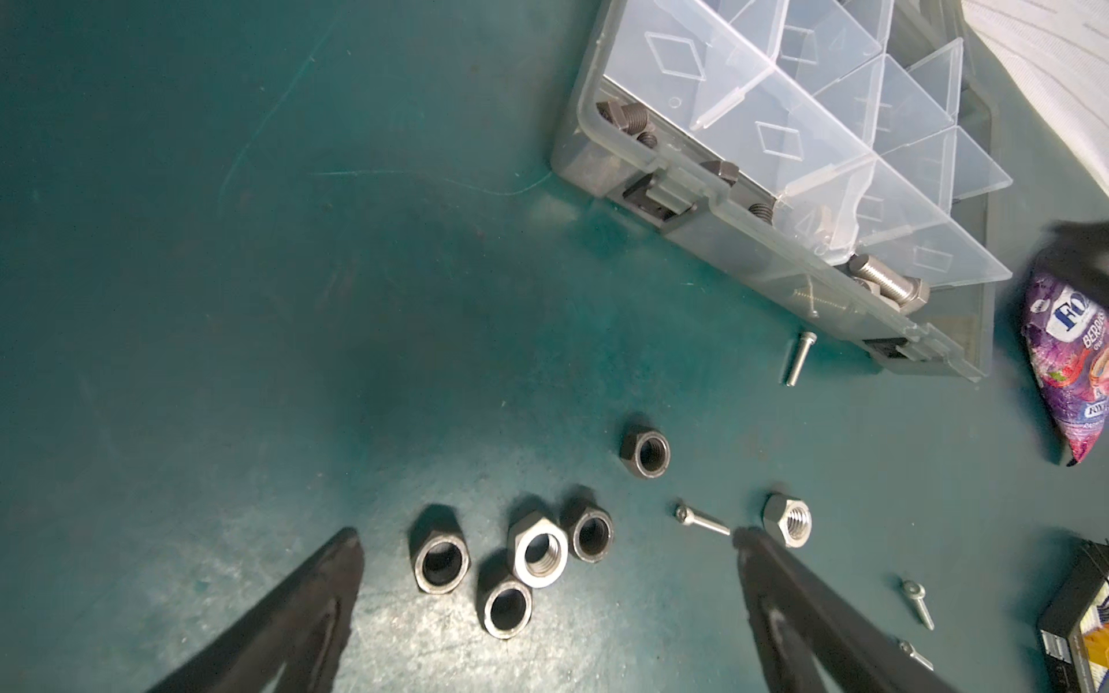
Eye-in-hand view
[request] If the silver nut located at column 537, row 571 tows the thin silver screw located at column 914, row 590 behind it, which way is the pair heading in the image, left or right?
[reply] Left.
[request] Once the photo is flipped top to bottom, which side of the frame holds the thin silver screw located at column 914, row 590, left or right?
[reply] Right.
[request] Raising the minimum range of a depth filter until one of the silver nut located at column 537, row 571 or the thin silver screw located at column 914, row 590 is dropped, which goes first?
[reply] The silver nut.
